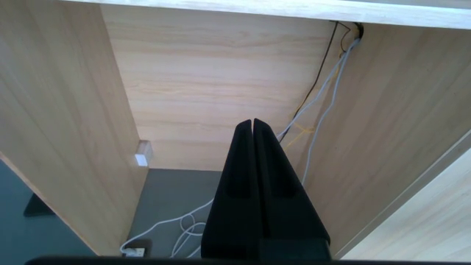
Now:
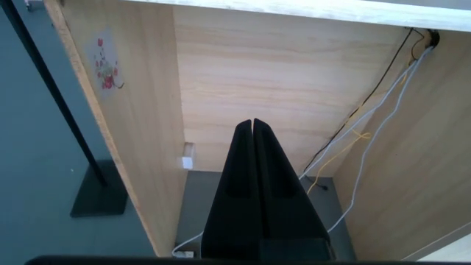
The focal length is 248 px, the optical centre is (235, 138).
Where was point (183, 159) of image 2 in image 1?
[136, 157]
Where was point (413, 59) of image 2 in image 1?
[342, 51]
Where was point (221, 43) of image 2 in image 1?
[154, 40]
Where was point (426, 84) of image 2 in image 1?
[354, 76]
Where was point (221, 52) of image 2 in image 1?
[157, 49]
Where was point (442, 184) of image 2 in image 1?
[364, 174]
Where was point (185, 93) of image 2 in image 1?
[130, 91]
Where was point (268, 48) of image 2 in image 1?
[201, 44]
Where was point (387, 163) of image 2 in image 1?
[329, 156]
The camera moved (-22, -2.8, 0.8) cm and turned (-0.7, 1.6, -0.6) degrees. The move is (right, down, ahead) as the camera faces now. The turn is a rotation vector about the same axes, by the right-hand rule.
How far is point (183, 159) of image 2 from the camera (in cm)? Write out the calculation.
In image 1: (136, 157)
Lens distortion: small
Without the rotation = (136, 157) rotated by (0.7, -1.6, 0.6) degrees = (128, 153)
Disparity in x = 128 − 183 = -55 px
Pixels from centre = 128 − 235 = -107 px
Depth = (focal length × move right − pixels from centre × move ahead) / disparity = (248 × (-22) − (-107) × 0.8) / (-55) = (-5456 − (-85.6)) / (-55) = -5370.4 / (-55) = 97.6 cm
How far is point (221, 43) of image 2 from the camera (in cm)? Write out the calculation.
In image 1: (154, 40)
Lens distortion: small
Without the rotation = (154, 40) rotated by (0.7, -1.6, 0.6) degrees = (147, 35)
Disparity in x = 147 − 221 = -74 px
Pixels from centre = 147 − 235 = -88 px
Depth = (focal length × move right − pixels from centre × move ahead) / disparity = (248 × (-22) − (-88) × 0.8) / (-74) = (-5456 − (-70.4)) / (-74) = -5385.6 / (-74) = 72.8 cm
